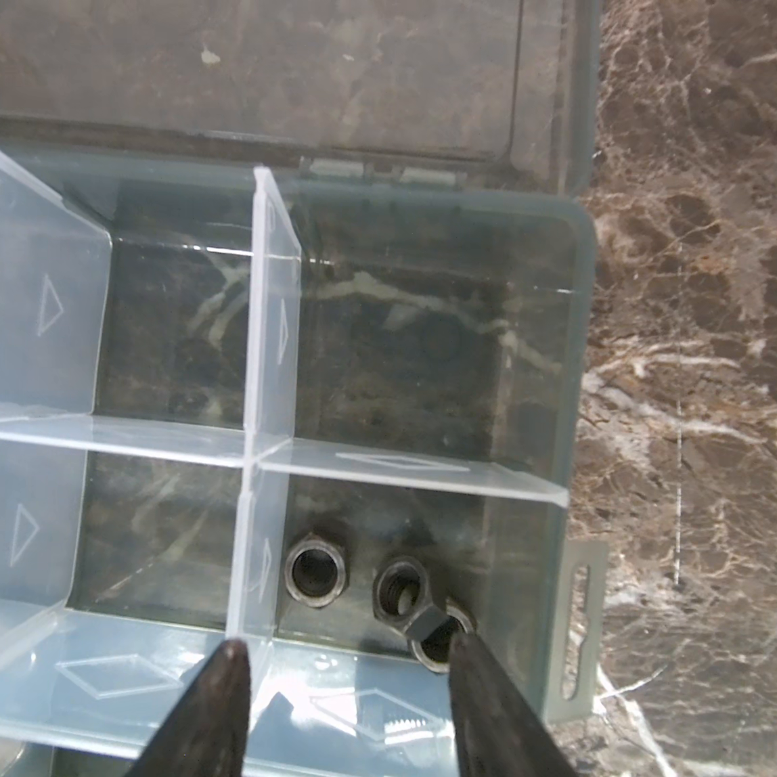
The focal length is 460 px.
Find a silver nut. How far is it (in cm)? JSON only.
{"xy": [407, 587], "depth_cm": 15.6}
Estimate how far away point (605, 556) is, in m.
0.119
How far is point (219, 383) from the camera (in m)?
0.162
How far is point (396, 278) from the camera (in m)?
0.159
